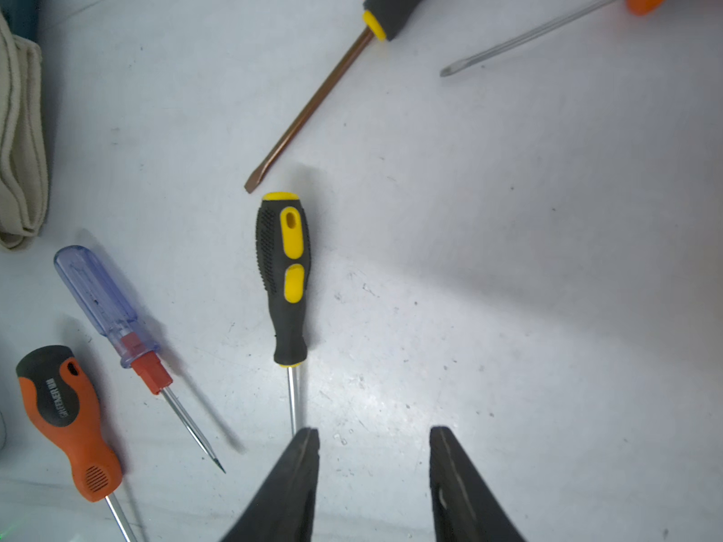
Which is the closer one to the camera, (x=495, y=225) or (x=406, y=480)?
(x=495, y=225)

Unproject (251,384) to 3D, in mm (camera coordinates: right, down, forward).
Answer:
(-66, 64, 188)

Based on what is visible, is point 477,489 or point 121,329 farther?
point 121,329

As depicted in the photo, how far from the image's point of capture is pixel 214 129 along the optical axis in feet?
0.580

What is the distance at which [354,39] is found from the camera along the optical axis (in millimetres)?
151

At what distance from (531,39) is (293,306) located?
158 millimetres

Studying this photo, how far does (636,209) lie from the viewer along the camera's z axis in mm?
126

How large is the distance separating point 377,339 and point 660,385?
5.15 inches

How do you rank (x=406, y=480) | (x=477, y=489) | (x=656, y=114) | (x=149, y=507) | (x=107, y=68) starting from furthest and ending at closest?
(x=149, y=507), (x=107, y=68), (x=406, y=480), (x=656, y=114), (x=477, y=489)

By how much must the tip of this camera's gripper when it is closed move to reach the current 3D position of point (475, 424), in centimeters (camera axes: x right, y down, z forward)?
(5.4, 2.3, 5.9)

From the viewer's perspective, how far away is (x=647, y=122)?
0.122 metres

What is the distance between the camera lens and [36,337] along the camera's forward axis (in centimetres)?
23.6

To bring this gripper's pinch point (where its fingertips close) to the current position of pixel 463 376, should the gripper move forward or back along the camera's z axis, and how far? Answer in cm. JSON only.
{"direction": "forward", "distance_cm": 5.8}

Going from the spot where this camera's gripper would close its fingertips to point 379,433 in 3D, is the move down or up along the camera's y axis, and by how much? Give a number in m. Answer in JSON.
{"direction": "down", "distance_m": 0.034}

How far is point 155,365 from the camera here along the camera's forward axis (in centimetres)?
19.3

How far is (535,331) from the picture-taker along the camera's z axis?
142 millimetres

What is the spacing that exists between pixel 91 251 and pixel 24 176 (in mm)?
58

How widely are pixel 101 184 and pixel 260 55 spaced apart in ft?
0.431

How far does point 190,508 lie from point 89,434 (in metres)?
0.082

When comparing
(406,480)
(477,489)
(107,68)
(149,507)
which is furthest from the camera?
(149,507)

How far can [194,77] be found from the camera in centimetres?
17.7

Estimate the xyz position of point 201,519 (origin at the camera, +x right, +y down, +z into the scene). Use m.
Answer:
(-0.108, 0.158, 0.210)

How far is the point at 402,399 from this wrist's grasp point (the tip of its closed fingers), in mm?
72

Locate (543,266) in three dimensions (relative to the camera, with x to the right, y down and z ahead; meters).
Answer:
(0.085, -0.002, 0.138)

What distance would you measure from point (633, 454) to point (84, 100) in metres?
0.357

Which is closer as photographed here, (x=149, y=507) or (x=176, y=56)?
(x=176, y=56)

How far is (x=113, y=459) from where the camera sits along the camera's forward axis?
22.0cm
